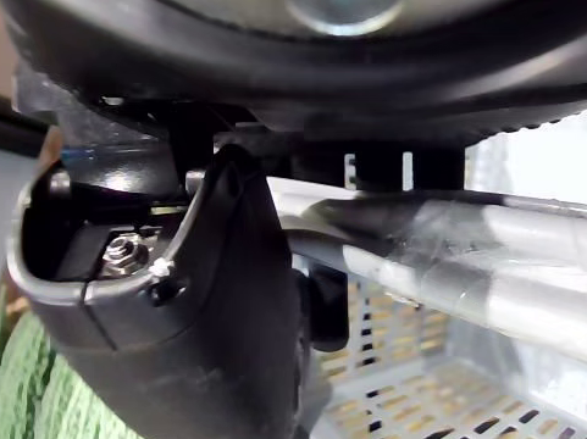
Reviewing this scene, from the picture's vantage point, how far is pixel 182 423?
6.7cm

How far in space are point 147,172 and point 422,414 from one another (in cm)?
27.4

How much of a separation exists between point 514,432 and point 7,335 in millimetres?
559

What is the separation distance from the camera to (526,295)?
0.199 feet

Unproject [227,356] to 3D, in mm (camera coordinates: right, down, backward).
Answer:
(-10, 22, -61)

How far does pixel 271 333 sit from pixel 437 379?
27.8 centimetres

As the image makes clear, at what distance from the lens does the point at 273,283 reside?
7.6 centimetres

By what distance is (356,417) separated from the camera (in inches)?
10.13

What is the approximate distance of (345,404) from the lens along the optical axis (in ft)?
0.87

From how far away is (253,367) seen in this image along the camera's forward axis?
6.7 centimetres

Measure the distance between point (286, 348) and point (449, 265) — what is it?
37mm

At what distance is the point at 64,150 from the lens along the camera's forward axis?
2.46 inches

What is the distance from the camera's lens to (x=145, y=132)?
61 mm

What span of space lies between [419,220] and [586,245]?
0.094 ft

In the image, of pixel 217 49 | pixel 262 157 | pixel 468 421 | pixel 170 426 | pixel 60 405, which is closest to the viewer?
pixel 217 49

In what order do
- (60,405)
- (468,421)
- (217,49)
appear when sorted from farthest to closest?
1. (60,405)
2. (468,421)
3. (217,49)

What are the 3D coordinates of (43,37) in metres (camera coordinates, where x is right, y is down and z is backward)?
(-0.033, -0.024, -0.050)

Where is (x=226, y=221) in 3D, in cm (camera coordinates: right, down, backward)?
(-1.1, 0.0, -6.2)

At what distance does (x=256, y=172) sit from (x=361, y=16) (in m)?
0.04

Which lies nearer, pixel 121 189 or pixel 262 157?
pixel 121 189

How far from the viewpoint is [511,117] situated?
6.2cm

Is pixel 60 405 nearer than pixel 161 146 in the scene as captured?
No

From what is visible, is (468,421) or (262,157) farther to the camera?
(468,421)
